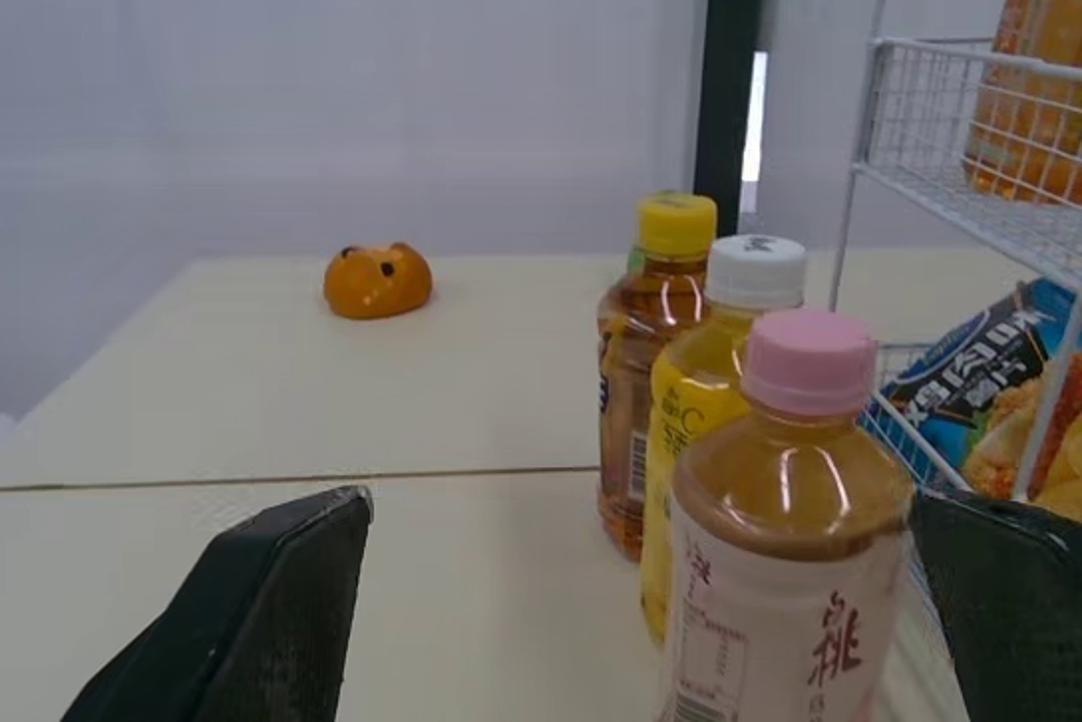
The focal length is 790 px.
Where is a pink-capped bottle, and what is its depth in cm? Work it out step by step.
Pixel: (780, 591)
Endpoints: (673, 563), (895, 595)
Size in the image = √((895 - 673)² + (595 - 563)²) = 224 px
Real size ≈ 5.8 cm
Depth = focal length × real size / size in the image = 790 × 5.8 / 224 = 20.5 cm
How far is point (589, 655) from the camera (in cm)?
30.3
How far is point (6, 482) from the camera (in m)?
0.41
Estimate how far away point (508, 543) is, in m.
0.36
